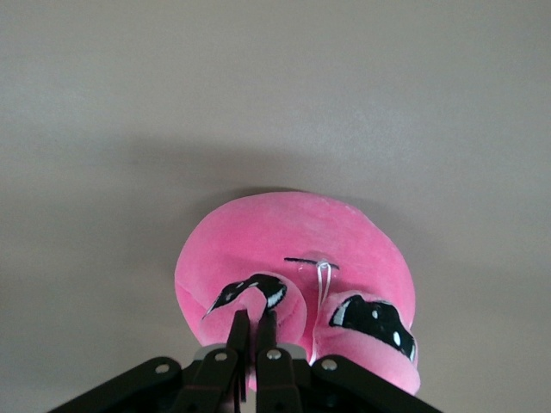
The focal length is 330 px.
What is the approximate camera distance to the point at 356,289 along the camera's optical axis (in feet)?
0.660

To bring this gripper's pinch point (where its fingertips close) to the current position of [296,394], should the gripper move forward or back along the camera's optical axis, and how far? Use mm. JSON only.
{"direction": "back", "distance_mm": 74}

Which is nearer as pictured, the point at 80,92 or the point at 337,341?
the point at 337,341

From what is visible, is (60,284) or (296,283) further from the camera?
(60,284)

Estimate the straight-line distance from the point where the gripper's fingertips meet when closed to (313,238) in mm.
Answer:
78

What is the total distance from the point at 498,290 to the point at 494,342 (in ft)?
0.188

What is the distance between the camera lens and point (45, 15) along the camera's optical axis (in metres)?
0.301

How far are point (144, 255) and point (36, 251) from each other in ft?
0.373

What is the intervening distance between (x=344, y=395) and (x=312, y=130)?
25.0 cm

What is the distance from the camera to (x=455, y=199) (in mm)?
318

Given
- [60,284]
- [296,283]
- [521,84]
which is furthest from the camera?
[60,284]

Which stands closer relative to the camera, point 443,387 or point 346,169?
point 346,169

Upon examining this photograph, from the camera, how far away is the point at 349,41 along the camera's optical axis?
29.7 cm

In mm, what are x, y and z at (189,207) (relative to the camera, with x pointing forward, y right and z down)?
(328, -86, 0)

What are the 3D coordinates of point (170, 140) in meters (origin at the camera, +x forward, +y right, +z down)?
(0.317, -0.102, -0.064)

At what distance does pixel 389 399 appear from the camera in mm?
92

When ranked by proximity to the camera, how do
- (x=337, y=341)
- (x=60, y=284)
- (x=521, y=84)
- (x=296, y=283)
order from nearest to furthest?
1. (x=337, y=341)
2. (x=296, y=283)
3. (x=521, y=84)
4. (x=60, y=284)

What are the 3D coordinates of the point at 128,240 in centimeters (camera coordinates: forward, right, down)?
(33.6, -15.1, 3.3)

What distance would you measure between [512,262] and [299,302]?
27.2 centimetres

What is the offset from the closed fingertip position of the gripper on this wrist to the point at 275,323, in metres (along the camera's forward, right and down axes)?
(-0.016, 0.010, -0.009)

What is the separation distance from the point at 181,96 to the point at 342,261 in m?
0.214

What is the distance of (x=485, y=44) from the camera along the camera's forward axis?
0.962 ft

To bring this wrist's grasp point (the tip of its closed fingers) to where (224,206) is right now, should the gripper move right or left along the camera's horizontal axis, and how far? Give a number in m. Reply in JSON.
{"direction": "left", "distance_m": 0.032}

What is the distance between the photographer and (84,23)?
301mm

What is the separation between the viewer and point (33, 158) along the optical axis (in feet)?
1.064

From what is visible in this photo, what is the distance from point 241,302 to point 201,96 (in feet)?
0.708

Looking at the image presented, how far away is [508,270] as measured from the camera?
329mm
